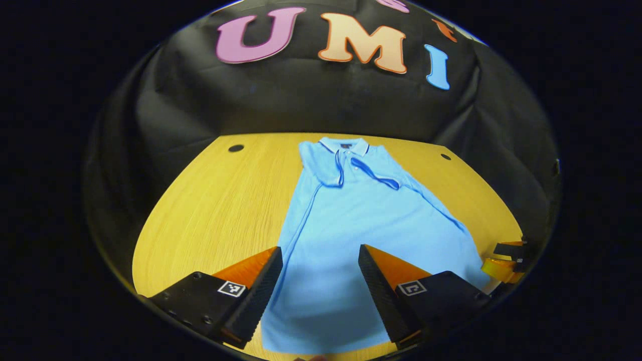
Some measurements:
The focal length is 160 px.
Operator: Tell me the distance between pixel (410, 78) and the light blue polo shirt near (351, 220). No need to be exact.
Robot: 621 millimeters
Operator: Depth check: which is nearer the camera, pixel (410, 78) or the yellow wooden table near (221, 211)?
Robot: The yellow wooden table near (221, 211)
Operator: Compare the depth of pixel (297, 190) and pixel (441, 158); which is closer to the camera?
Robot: Pixel (297, 190)
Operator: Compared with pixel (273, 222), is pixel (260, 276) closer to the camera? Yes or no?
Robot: Yes
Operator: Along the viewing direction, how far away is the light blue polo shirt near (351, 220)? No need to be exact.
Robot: 266 millimeters
